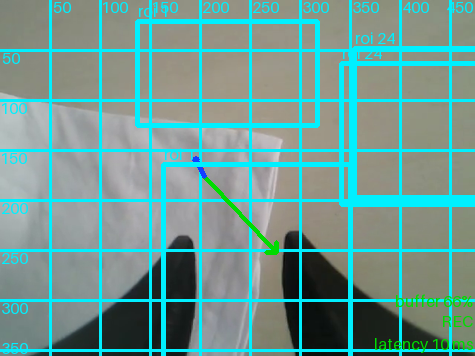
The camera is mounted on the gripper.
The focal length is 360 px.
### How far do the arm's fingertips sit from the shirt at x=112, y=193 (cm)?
roughly 10.8 cm

